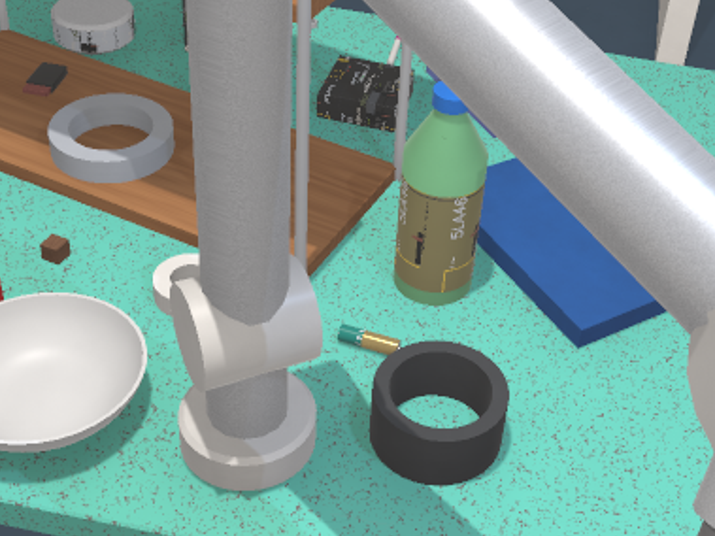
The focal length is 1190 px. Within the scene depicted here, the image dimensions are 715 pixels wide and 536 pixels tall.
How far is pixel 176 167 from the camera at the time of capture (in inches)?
43.96

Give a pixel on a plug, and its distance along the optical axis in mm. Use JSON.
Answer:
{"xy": [46, 80], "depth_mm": 1198}

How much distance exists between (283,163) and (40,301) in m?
0.319

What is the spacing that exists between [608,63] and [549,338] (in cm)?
52.2

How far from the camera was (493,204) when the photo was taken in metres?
1.081

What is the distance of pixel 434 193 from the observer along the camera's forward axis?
3.056 feet

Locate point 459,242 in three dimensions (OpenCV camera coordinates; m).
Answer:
(0.083, -0.021, 0.967)

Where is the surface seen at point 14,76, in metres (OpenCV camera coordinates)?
(-0.342, -0.192, 1.219)

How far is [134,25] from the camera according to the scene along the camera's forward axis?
131.4cm

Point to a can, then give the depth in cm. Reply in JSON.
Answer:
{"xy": [93, 21], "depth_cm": 126.8}

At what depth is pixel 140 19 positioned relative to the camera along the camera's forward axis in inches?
52.96

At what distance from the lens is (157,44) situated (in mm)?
1307

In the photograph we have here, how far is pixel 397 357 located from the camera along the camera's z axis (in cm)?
89.3

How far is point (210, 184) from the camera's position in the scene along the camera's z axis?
0.707 meters

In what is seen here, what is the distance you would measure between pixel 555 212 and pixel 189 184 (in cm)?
33.4

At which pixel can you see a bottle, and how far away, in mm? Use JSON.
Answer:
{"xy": [440, 204], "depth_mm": 938}
